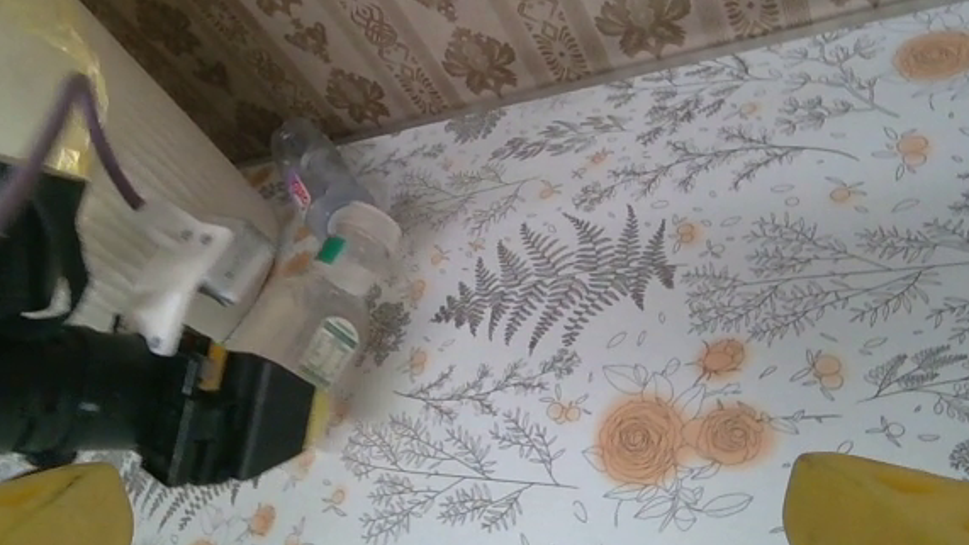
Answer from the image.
the cream-labelled bottle along-axis offset from the fingertips (centimeters) = 27.8
sideways alignment to the cream-labelled bottle (centimeters; positive means left) = 8.7
